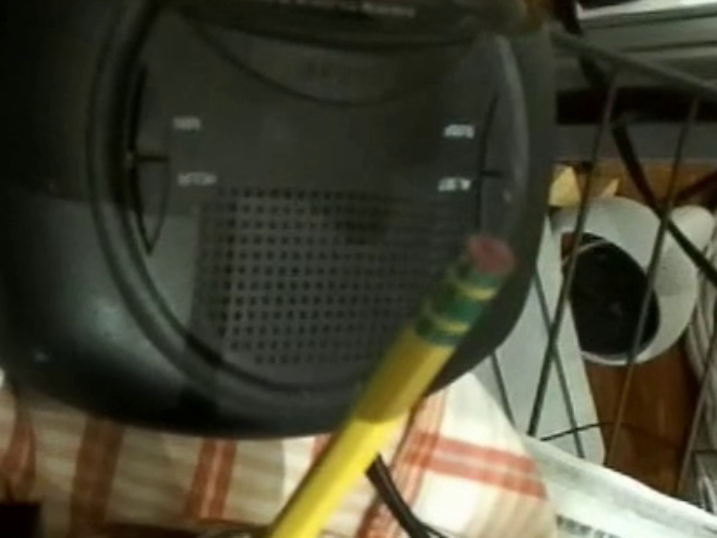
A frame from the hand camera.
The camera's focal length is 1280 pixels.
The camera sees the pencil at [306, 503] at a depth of 0.20 metres.
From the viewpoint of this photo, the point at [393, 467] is 0.32 metres away.
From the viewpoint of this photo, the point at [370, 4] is 0.27 metres away.
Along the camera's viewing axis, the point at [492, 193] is 0.28 metres out.
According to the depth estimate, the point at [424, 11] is 0.28 metres from the camera.
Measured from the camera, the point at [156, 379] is 0.24 metres away.
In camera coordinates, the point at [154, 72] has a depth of 0.23 metres.
